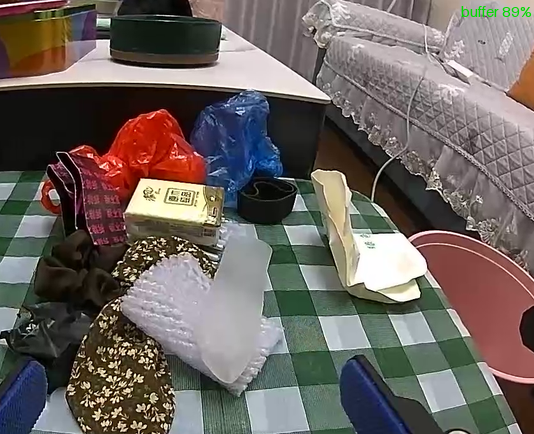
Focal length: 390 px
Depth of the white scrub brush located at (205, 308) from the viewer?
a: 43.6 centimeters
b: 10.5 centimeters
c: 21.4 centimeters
c

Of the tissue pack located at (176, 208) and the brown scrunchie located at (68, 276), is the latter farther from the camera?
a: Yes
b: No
b

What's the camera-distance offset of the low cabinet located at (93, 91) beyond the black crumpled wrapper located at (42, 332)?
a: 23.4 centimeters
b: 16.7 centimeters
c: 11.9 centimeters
b

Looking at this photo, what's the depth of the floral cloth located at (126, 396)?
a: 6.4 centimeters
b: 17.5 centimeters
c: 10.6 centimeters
b

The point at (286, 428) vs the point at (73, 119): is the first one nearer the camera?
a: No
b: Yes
b

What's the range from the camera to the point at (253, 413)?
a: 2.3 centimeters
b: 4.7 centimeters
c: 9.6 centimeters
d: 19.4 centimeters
d

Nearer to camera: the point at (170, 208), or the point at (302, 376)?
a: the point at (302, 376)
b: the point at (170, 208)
a

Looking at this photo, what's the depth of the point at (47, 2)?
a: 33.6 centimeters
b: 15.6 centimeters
a

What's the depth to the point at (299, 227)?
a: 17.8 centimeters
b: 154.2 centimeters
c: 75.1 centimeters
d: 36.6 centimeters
d

